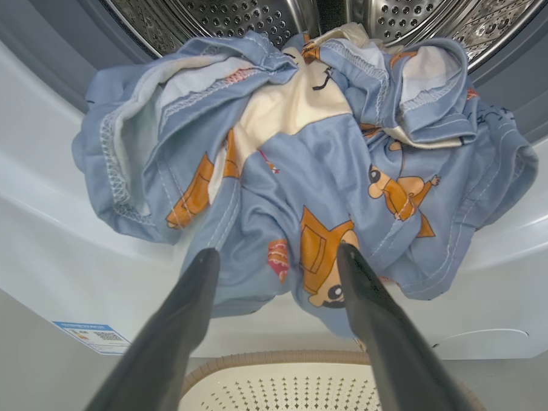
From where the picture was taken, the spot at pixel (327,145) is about 150 millimetres away.
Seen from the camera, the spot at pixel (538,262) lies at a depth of 188 millimetres.
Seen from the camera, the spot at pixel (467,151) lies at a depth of 148 millimetres.
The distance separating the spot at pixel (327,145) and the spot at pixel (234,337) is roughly 232 millimetres.
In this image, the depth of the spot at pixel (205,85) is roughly 149 millimetres.
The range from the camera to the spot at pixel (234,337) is 301 millimetres.
